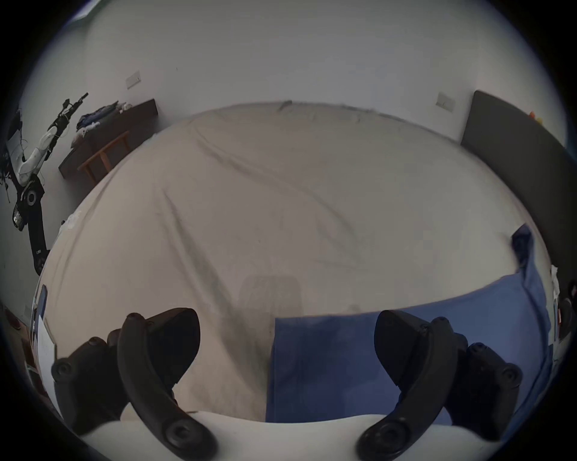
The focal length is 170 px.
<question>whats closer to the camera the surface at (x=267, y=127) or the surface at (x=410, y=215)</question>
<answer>That would be the surface at (x=410, y=215).</answer>
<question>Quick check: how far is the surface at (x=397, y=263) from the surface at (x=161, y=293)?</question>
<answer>10.0 inches</answer>
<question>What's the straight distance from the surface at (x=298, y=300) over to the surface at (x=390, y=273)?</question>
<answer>~3.9 inches</answer>
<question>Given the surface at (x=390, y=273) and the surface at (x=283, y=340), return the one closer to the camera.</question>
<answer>The surface at (x=283, y=340), by the look of it.</answer>
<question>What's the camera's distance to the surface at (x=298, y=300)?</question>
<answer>About 5.6 inches.</answer>
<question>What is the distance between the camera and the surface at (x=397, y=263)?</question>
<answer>That's 6.3 inches.</answer>
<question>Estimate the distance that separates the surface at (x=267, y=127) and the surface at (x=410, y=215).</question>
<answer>My estimate is 18.2 inches.</answer>
